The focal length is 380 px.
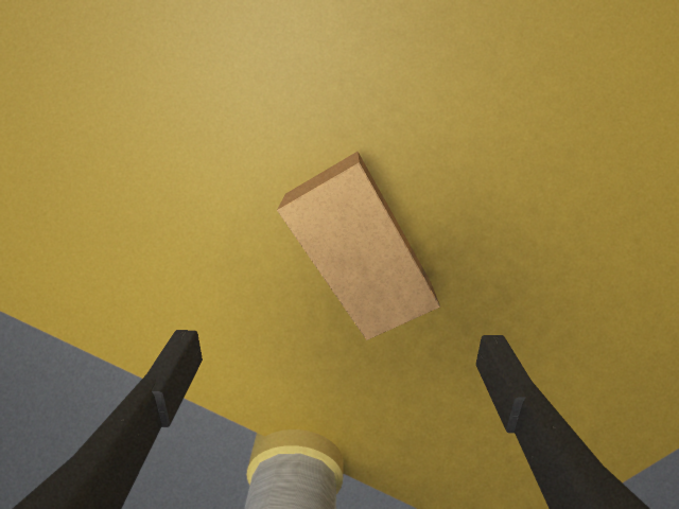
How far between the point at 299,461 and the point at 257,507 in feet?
0.152

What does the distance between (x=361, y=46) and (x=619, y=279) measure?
243 mm

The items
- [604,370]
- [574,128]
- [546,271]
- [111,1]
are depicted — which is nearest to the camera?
[111,1]

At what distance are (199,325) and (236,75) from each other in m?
0.186

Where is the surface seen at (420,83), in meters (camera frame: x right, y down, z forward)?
(0.048, -0.101, 0.224)

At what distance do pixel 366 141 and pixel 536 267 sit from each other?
153 millimetres

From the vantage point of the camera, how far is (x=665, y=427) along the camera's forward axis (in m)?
0.342

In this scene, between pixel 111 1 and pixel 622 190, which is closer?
pixel 111 1

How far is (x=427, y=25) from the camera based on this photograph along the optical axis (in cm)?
21.1

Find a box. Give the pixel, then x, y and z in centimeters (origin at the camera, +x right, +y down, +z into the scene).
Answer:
[359,247], at (1.2, -0.4, 23.2)

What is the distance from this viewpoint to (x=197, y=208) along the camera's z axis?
260mm

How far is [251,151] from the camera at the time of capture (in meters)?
0.243

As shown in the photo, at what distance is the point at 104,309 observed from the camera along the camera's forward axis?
29.8 centimetres

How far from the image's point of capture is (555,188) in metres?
0.250

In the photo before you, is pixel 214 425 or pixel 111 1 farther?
pixel 214 425

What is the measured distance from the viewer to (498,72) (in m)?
0.221

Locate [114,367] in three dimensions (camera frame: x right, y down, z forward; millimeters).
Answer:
(-886, 444, 1498)

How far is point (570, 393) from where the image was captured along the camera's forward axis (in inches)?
12.86
